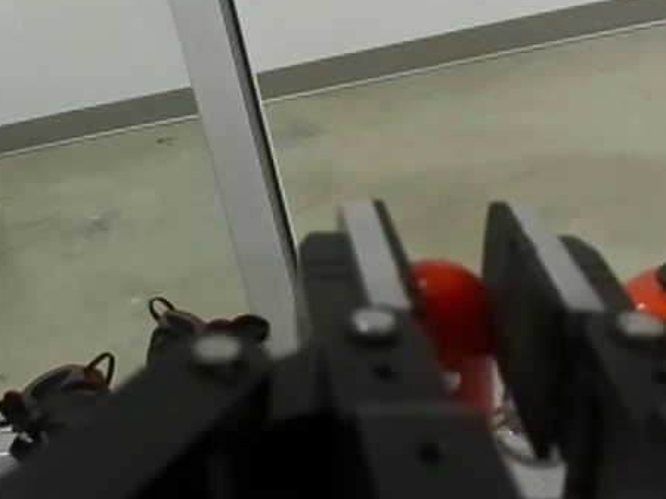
> How much distance separates the camera from point (114,363)?
A: 168 cm B: 364 cm
A: 168 cm
> Estimate the real-world distance between point (114,363) and point (427,149).
A: 97 cm B: 198 cm C: 402 cm
A: 97 cm
> Which is the more distant of point (467,59) and point (606,114)?
A: point (467,59) B: point (606,114)
A: point (467,59)
> Estimate the distance between the camera and point (427,149).
A: 238 cm B: 113 cm C: 1054 cm D: 501 cm
A: 238 cm
> How far off is point (551,52) from whoever took this picture?
A: 146 cm B: 273 cm
B: 273 cm
> distance point (27,37) and point (467,59)
A: 111 cm B: 57 cm C: 15 cm D: 29 cm
A: 111 cm
